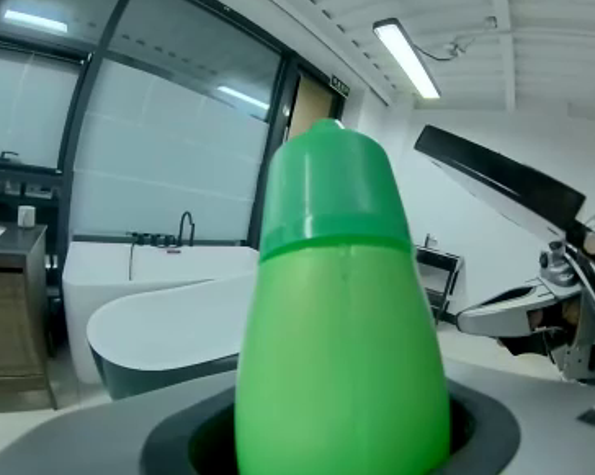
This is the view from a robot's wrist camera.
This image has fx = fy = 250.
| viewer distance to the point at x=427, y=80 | 179.1cm. |
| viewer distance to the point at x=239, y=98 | 201.1cm. |
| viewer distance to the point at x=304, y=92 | 239.9cm. |
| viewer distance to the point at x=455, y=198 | 255.5cm. |
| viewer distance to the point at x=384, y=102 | 292.6cm. |
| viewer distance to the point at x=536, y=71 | 142.9cm. |
